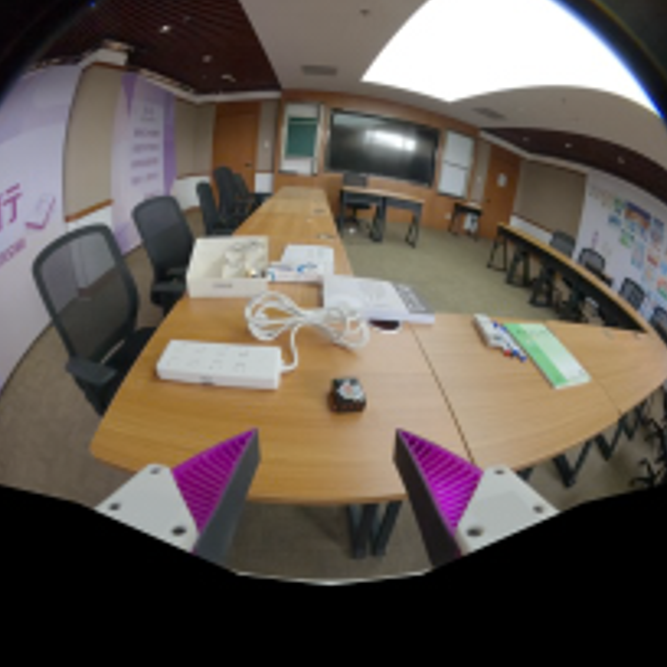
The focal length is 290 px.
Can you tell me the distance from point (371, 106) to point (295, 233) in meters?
5.031

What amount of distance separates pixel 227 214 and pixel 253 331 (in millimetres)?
2198

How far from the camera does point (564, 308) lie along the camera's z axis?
273.6cm

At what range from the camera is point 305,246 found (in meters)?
1.072

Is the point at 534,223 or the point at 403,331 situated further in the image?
the point at 534,223

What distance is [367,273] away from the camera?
2.985 m

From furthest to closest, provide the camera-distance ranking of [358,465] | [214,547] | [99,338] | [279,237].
[279,237], [99,338], [358,465], [214,547]

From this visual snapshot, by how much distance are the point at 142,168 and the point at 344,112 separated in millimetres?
3846

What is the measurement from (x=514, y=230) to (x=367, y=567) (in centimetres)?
435.1

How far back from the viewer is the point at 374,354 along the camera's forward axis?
57.5 cm

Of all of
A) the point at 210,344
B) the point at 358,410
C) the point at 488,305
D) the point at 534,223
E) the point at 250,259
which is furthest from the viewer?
the point at 534,223

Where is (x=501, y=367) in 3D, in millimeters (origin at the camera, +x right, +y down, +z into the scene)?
(388, 81, 575)

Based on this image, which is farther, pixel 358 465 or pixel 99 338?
pixel 99 338

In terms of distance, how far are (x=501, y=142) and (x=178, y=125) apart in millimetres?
6867

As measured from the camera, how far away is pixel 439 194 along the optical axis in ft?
17.618

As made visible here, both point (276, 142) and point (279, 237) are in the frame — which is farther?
point (276, 142)

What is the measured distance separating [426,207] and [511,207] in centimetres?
250.5

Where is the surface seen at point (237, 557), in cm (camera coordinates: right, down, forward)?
(-33.5, 79.2, 71.9)

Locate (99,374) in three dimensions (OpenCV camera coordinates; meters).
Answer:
(-0.606, 0.112, 0.546)

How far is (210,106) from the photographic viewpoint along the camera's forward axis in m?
3.920

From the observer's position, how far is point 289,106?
13.652 ft

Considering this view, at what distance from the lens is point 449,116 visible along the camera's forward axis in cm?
422.2

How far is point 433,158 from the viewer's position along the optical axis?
4894mm
